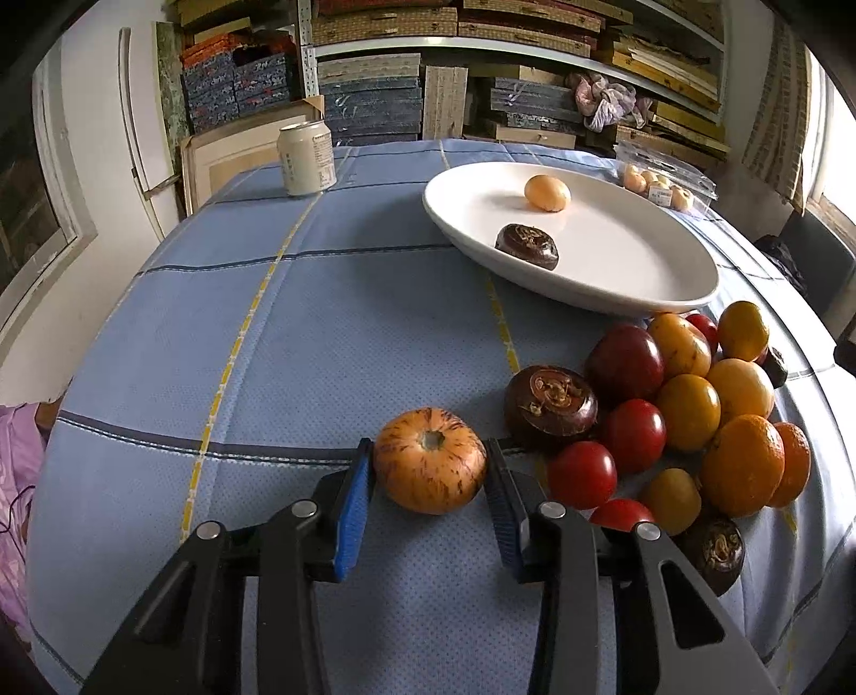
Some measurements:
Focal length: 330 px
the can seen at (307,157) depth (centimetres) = 29
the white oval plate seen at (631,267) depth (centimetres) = 22
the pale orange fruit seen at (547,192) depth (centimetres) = 26
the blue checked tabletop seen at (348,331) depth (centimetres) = 18
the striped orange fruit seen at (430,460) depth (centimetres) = 10
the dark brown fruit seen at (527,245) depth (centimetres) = 18
